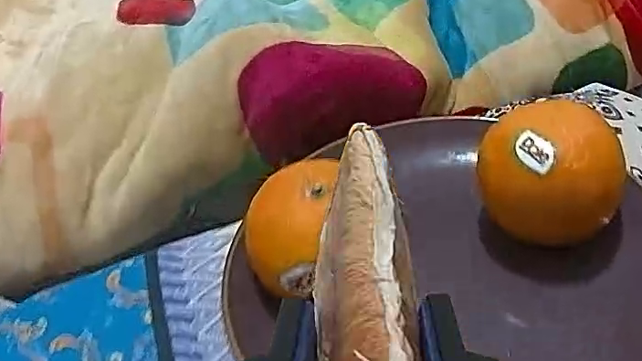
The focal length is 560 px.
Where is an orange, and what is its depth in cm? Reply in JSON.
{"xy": [552, 161], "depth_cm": 20.8}
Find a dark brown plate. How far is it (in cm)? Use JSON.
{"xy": [587, 325], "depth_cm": 20.5}
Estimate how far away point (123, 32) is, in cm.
47.3
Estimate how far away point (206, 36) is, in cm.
42.9
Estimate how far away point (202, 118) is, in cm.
39.8
